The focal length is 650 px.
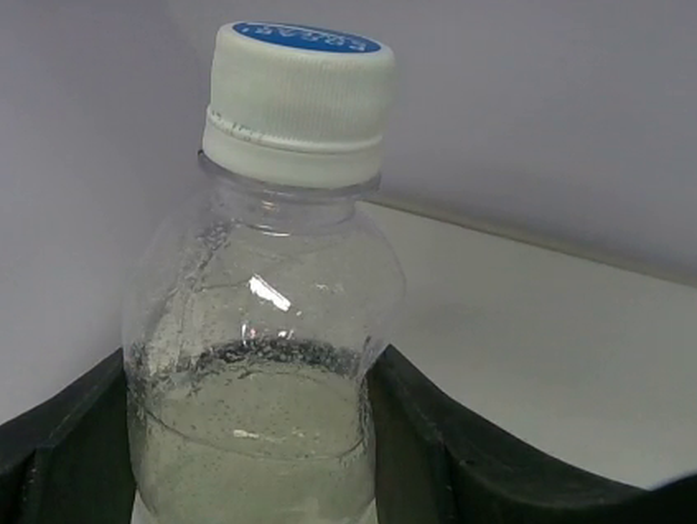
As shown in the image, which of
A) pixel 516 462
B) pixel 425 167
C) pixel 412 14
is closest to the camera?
pixel 516 462

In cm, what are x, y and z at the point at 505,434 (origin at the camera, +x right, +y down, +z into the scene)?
(2.2, 2.4, 9.3)

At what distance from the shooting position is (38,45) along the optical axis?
0.499 metres

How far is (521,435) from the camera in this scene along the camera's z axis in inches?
18.23

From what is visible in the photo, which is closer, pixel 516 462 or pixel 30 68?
pixel 516 462

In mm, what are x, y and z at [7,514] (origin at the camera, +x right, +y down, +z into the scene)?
(-35, 26, 63)

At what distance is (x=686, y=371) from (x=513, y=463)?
42.7 centimetres

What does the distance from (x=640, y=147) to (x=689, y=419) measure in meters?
0.176

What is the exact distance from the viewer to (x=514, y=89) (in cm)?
45.1

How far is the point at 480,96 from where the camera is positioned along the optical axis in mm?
476

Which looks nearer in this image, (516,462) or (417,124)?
(516,462)

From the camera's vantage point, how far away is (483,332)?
0.520 meters

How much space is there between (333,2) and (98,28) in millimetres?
207

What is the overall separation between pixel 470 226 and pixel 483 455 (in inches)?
20.46

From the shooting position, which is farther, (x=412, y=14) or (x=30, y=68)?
(x=30, y=68)

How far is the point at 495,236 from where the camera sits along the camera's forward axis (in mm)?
573

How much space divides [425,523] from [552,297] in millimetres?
463

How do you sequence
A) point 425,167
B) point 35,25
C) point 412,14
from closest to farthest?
point 412,14 < point 35,25 < point 425,167

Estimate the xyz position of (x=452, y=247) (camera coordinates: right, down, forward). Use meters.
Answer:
(0.089, -0.012, 0.580)

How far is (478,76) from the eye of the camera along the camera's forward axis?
460 millimetres

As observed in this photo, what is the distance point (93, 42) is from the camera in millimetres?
534

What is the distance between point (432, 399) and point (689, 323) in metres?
0.428

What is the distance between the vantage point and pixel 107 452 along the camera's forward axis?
0.323ft
